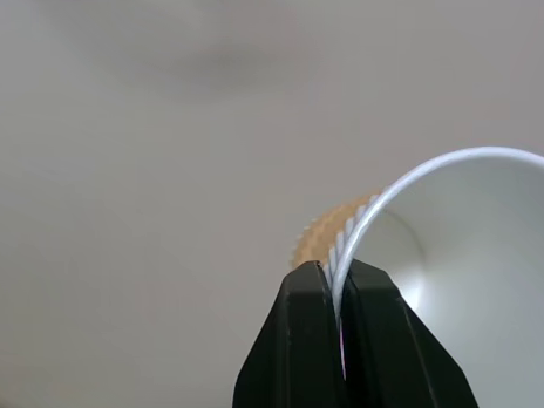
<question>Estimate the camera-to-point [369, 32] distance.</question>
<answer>about 24.2 cm</answer>
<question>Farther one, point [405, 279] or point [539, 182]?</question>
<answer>point [405, 279]</answer>
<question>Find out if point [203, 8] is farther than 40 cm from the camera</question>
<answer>nope</answer>
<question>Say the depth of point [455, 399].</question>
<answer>about 6.1 cm</answer>
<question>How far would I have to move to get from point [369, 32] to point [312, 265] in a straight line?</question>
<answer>about 19.1 cm</answer>
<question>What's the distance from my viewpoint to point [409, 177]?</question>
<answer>about 8.4 cm</answer>
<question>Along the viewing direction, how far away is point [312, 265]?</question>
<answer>about 8.7 cm</answer>
